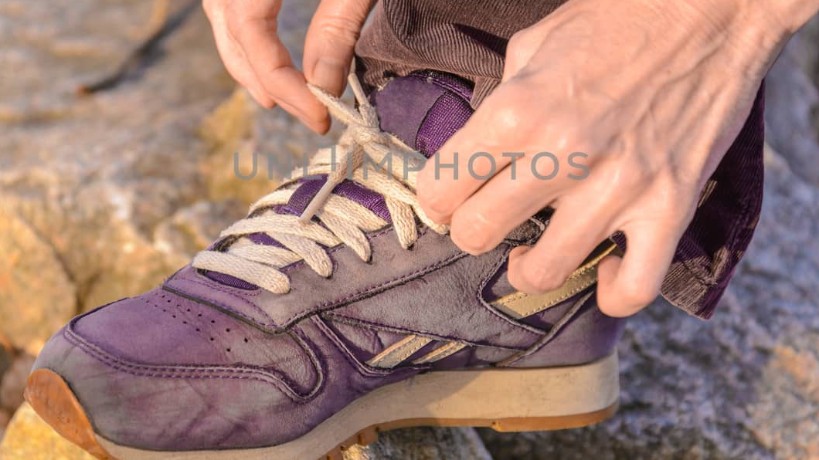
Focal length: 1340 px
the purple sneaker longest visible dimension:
26.9 centimetres
